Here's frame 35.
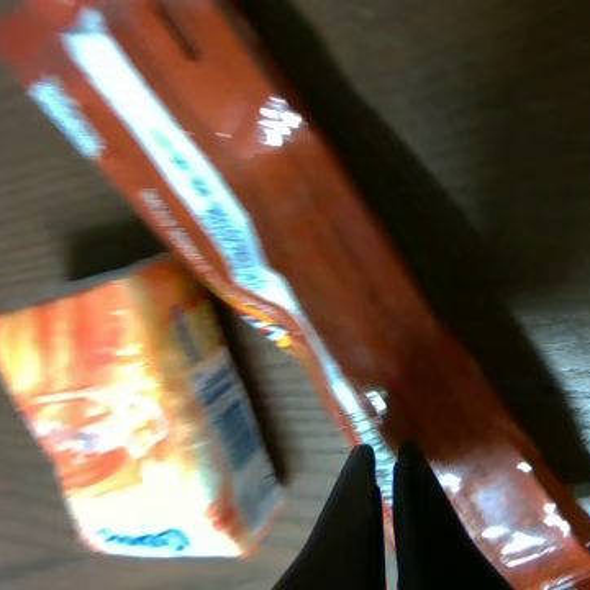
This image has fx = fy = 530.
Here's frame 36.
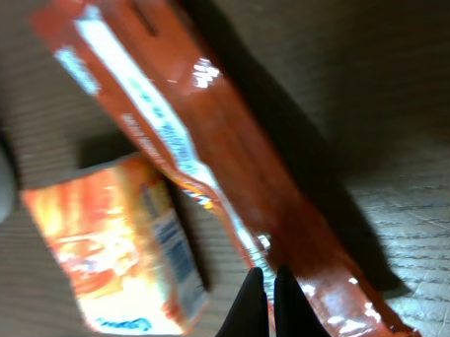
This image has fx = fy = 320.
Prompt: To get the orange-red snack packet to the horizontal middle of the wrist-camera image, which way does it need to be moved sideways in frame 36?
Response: right

